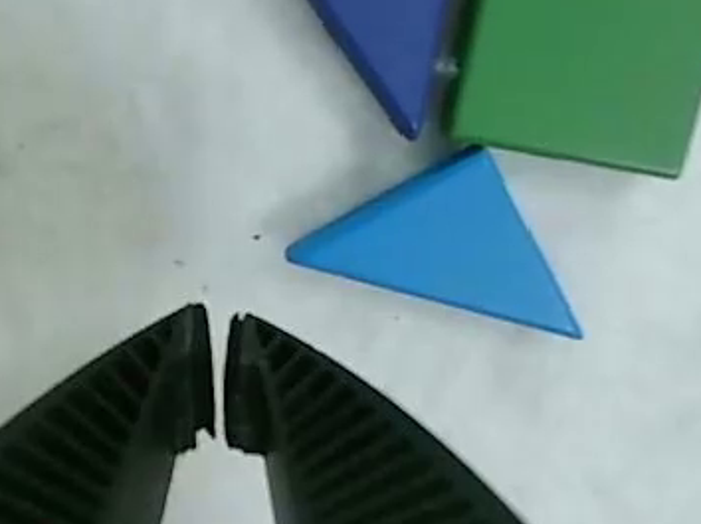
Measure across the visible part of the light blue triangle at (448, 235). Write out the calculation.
Actual size ≈ 2.4 cm
Opposite edges: (432, 299), (472, 148)
Apparent size = √((472 − 432)² + (299 − 148)²) = 156 px
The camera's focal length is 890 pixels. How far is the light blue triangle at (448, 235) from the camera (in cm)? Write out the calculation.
Distance = focal length × actual size ÷ apparent size = 890 × 2.4 ÷ 156 = 13.7 cm
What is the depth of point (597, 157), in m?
0.133
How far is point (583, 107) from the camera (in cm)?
13.1
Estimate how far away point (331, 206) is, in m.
0.144
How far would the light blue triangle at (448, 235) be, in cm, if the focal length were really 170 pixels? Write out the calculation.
Distance = focal length × actual size ÷ apparent size = 170 × 2.4 ÷ 156 = 2.6 cm
